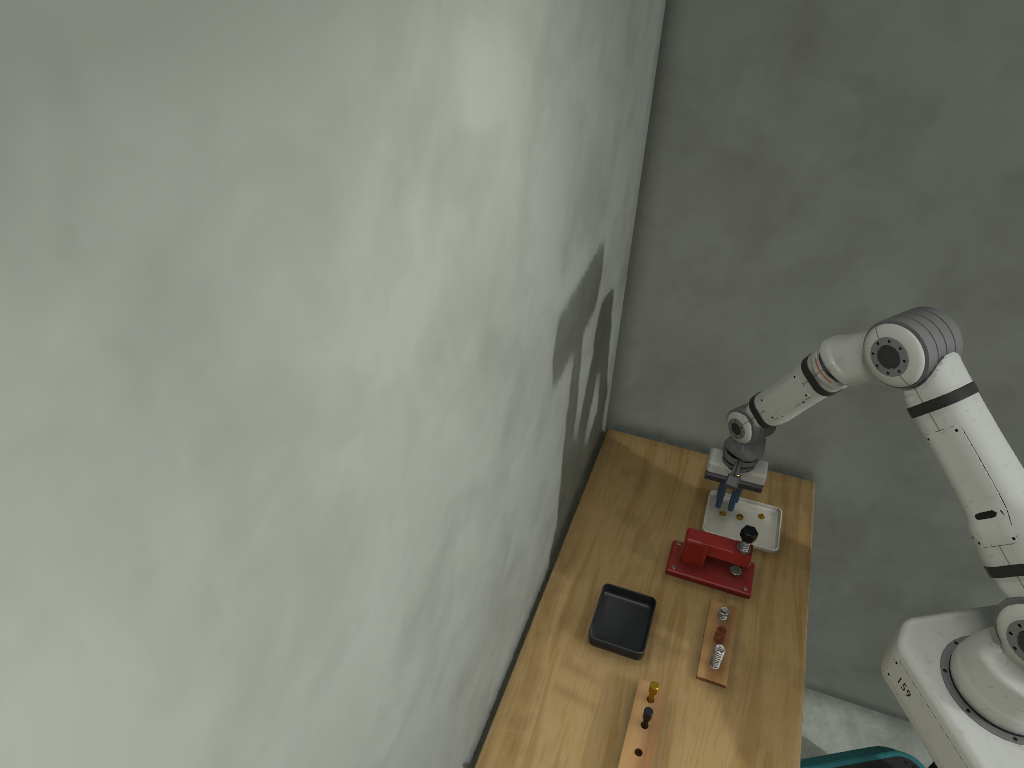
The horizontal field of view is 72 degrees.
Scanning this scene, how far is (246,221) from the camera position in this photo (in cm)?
31.0

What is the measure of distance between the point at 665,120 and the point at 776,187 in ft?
0.74

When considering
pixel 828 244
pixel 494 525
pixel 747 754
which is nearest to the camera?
pixel 494 525

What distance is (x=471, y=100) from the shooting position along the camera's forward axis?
0.51 m

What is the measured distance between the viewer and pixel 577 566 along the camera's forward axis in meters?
1.37

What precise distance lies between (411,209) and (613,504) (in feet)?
3.73

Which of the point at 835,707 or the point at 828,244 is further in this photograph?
the point at 835,707

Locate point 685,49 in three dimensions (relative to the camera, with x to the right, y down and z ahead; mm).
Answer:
(284, -548, 1160)

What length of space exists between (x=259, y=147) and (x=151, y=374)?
10.8 centimetres

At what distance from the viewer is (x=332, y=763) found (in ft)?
1.83

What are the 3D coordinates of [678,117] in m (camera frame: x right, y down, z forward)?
(0.288, -0.462, 1.227)

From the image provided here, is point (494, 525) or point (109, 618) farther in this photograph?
point (494, 525)

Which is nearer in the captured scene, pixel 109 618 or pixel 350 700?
pixel 109 618

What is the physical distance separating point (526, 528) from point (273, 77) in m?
0.86

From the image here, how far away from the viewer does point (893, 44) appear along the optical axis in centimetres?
105.7

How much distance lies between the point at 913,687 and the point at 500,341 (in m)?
0.84

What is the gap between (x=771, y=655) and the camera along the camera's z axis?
1236 mm

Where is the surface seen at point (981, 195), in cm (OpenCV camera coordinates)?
(75.2, -30.2, 113.4)

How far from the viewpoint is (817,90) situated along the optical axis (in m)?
1.13

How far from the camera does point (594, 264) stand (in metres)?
1.09

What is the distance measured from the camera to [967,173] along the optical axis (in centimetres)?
112.3

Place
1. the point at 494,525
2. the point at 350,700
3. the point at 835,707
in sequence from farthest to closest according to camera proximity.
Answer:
the point at 835,707 > the point at 494,525 > the point at 350,700

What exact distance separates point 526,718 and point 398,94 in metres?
1.02
